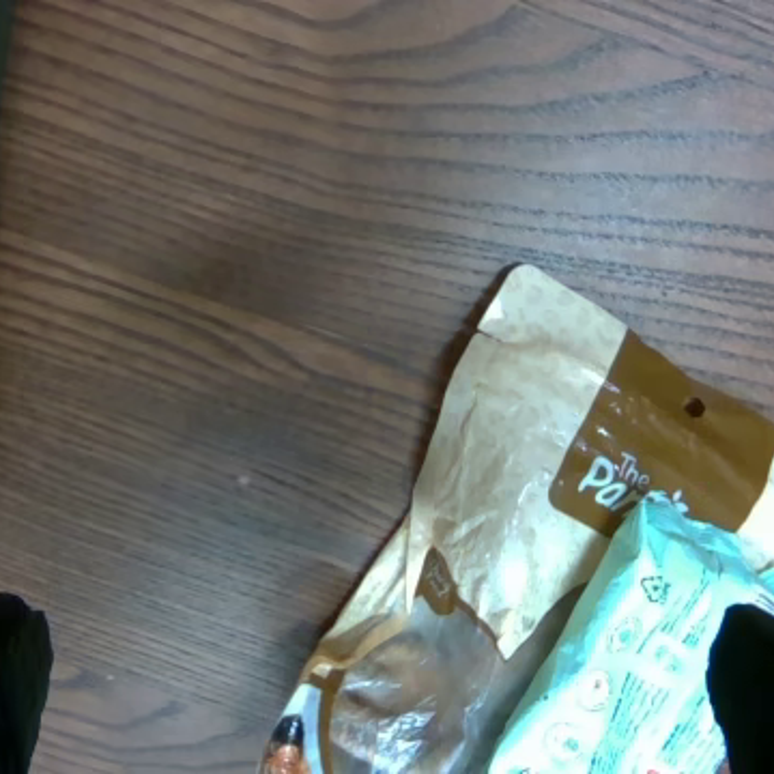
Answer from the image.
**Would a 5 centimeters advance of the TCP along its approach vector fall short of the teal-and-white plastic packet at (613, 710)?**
yes

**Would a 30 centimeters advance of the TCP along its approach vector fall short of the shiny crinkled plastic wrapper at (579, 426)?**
no

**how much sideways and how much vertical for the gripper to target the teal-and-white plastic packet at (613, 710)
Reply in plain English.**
Shift it 7.6 centimeters right and 11.1 centimeters down.

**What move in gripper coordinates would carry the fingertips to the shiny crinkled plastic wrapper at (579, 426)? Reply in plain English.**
The gripper should go 6.7 centimeters right, 3.5 centimeters down and 12.1 centimeters forward.

